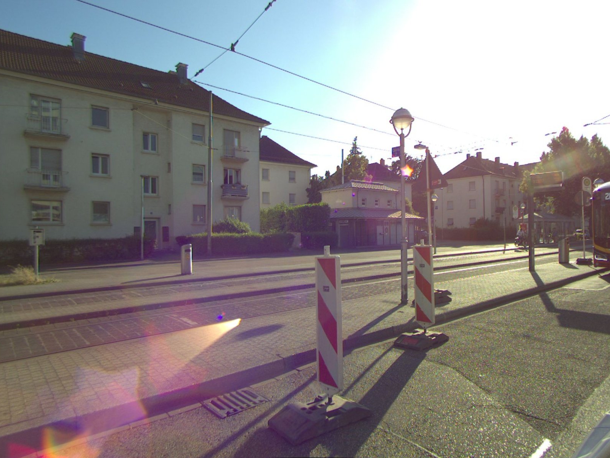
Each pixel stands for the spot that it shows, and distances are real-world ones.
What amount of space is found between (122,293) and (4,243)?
1162 centimetres

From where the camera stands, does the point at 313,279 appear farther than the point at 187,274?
No

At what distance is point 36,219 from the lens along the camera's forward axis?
83.4ft

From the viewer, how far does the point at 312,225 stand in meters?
31.5

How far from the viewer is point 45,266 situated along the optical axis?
706 inches

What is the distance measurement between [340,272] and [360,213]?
2047cm

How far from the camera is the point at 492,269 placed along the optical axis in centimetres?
1430

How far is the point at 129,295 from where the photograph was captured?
9.89 meters

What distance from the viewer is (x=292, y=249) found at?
95.4ft

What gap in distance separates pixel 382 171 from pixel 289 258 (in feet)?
190

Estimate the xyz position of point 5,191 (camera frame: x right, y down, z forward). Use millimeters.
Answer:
(-16260, -1951, 20961)

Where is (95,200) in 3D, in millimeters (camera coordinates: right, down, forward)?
(-12993, -1712, 23767)

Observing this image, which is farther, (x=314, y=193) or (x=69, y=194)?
(x=314, y=193)

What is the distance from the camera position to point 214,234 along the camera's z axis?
2406cm

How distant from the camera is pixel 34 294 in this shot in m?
9.89

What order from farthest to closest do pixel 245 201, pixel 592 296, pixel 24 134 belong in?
pixel 245 201 > pixel 24 134 > pixel 592 296

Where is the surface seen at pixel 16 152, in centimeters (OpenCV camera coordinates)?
(-1591, -407, 2128)

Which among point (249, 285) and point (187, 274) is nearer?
point (249, 285)

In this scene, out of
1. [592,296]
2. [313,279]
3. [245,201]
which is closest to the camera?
[592,296]

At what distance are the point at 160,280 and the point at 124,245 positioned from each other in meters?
14.6

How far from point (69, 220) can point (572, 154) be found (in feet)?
181

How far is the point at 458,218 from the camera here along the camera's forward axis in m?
63.8

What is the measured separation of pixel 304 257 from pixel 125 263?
9.41 meters
